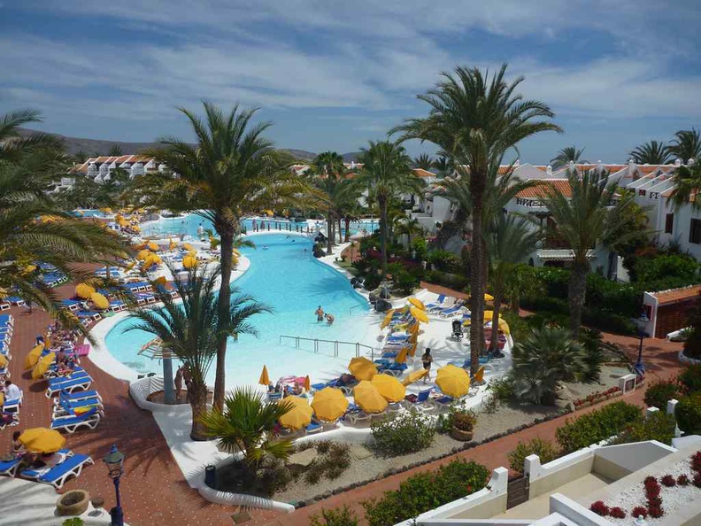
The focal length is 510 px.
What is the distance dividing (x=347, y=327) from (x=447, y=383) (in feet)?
36.1

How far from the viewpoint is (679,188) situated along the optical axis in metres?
22.9

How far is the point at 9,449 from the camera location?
13219 mm

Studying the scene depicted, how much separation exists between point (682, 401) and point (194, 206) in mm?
13505

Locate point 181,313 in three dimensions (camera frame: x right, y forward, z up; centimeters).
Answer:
(-444, 1354, -132)

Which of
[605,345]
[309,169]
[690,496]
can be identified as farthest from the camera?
[309,169]

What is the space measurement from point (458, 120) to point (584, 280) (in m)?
7.90

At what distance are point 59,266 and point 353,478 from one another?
307 inches

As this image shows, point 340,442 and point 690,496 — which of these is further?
point 340,442

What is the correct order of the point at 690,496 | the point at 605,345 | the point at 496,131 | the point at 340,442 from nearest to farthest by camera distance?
the point at 690,496 → the point at 340,442 → the point at 496,131 → the point at 605,345

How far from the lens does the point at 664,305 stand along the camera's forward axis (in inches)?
866

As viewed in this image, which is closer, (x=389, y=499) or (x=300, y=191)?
(x=389, y=499)

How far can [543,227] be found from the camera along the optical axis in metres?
22.9

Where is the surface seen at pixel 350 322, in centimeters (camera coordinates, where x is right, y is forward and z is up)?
(-2, 2611, -303)

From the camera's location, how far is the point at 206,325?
1362 centimetres

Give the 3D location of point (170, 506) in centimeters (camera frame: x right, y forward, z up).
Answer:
(-379, 1083, -511)

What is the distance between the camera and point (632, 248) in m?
29.4

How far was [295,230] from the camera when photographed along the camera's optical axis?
192 feet

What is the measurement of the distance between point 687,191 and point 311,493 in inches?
811

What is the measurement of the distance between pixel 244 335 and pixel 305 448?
12.1m

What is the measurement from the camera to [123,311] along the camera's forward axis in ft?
86.9

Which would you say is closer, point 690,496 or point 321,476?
point 690,496

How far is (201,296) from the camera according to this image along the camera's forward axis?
13992 millimetres
